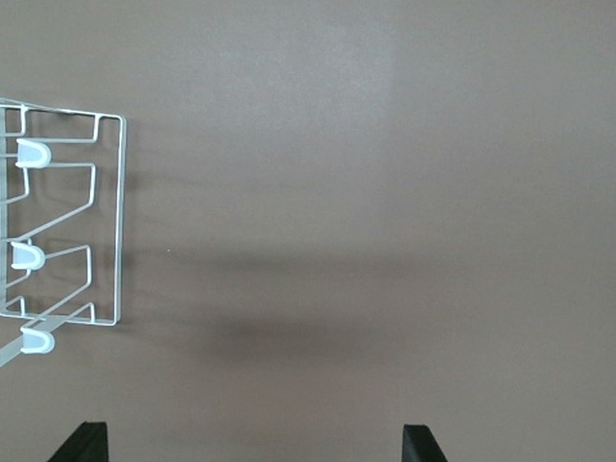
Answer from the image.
What's the distance to the point at (161, 147) from the camera position?

I'd say 0.520 m.

What distance separates the point at (185, 37) from the point at (176, 448)?

I'd say 0.459 m.

Is the point at (102, 124) nearer than 1 m to the camera or not?

Yes.

